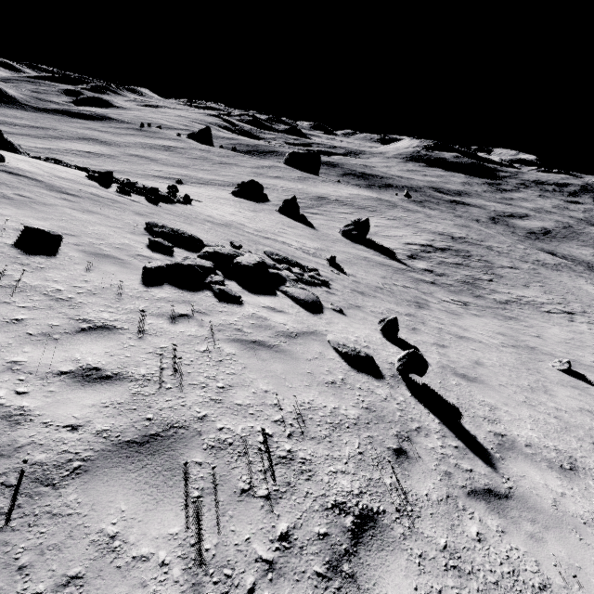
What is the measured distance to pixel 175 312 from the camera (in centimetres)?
541

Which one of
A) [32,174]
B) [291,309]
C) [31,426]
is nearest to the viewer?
[31,426]

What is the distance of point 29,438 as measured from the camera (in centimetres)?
253

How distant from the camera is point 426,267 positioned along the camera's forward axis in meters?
24.9

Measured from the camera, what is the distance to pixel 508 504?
13.2ft

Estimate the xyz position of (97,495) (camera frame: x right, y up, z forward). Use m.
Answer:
(-1.56, -1.55, 2.32)

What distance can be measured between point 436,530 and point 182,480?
2.76 meters

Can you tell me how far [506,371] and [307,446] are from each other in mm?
8751

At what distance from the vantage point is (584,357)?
14.6 m

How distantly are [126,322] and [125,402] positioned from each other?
5.81ft

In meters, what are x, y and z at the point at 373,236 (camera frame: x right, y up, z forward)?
(8.17, 6.48, 31.67)

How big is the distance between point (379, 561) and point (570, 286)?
3747cm

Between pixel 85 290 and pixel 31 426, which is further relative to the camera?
pixel 85 290

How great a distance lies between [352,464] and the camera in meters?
3.62

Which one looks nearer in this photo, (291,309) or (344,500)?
(344,500)

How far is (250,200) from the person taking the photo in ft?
128

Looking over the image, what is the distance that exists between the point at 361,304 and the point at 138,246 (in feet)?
24.8

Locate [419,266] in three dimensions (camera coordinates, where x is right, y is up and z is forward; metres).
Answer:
(10.22, 2.51, 24.67)

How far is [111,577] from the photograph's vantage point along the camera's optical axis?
6.38 feet

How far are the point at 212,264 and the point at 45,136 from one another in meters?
82.7

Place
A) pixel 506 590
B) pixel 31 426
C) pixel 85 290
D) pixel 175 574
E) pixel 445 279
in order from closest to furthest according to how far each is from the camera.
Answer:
pixel 175 574 < pixel 31 426 < pixel 506 590 < pixel 85 290 < pixel 445 279

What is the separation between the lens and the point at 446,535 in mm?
3217

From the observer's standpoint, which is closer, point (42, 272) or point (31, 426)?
point (31, 426)
